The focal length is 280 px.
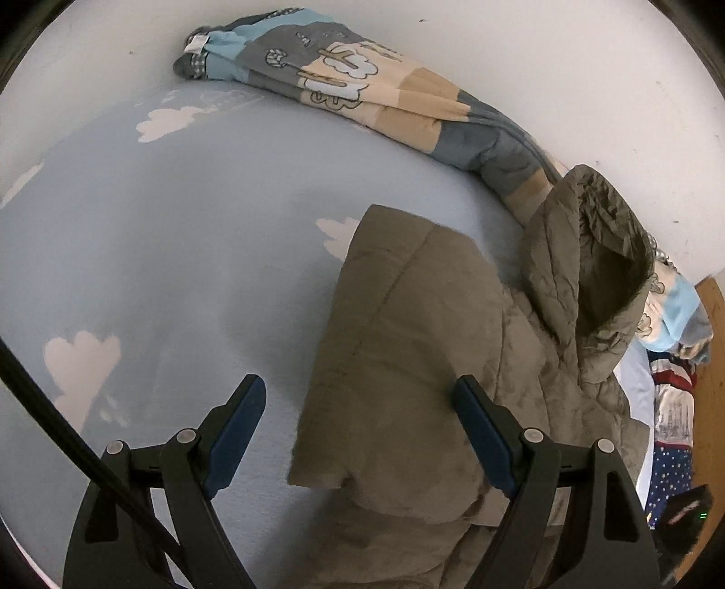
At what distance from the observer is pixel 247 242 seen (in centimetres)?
24.4

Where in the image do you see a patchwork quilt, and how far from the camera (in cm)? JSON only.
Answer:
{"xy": [344, 86], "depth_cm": 37.6}

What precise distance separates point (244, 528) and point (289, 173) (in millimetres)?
362

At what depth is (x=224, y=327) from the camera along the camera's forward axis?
19.9 cm

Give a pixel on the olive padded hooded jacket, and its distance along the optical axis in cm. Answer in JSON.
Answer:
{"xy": [408, 362], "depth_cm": 11.2}

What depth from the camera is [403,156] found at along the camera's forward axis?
1.407ft

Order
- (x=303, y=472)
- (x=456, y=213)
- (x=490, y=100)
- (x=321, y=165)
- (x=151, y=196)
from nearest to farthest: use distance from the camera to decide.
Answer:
(x=303, y=472) → (x=151, y=196) → (x=321, y=165) → (x=456, y=213) → (x=490, y=100)

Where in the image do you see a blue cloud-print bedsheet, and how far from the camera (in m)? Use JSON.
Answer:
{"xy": [181, 253], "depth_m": 0.214}

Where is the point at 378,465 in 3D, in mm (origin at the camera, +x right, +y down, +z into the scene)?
(7, 59, 90)

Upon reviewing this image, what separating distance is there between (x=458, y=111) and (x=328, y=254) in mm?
363

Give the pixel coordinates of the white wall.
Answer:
(543,68)

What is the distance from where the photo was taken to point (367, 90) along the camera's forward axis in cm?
37.7

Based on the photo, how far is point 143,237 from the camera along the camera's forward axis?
0.679 ft

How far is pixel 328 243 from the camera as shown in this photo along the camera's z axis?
27.5 centimetres

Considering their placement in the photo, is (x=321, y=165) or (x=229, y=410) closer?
(x=229, y=410)

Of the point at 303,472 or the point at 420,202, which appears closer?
the point at 303,472

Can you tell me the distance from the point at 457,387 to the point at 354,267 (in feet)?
0.24

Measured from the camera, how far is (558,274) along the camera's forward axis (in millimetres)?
289

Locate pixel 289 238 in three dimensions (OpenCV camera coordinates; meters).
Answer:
(-0.069, -0.063, 0.263)

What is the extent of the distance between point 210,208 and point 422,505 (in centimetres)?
30.0

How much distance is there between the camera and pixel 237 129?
0.33 m
